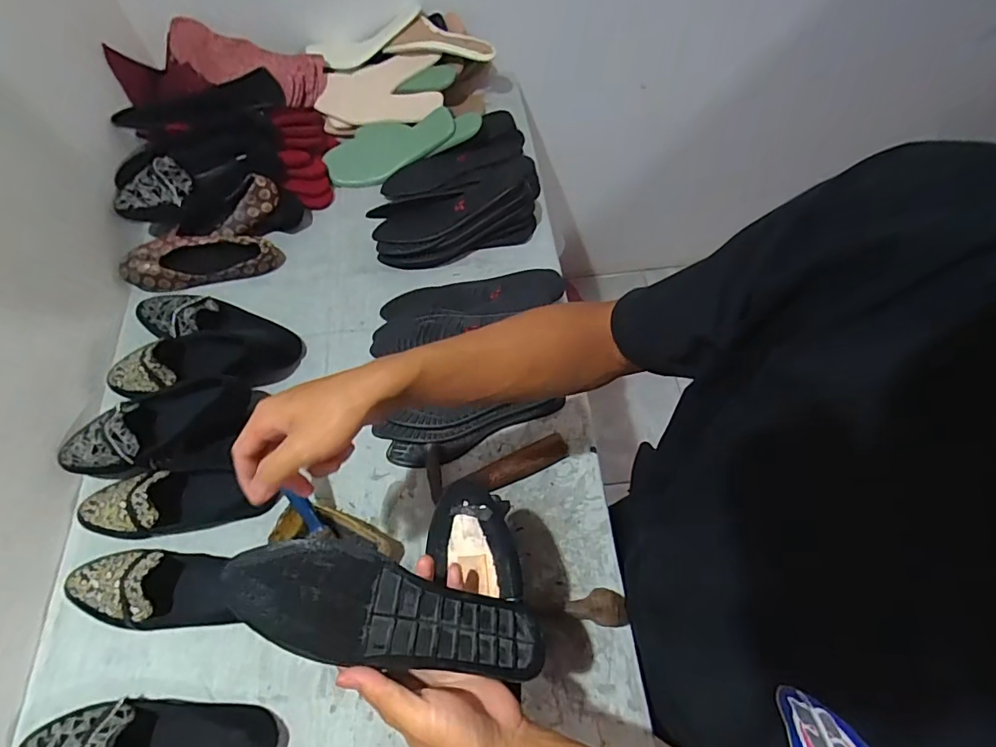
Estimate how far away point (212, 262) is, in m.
0.769
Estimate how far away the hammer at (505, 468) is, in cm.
65.2
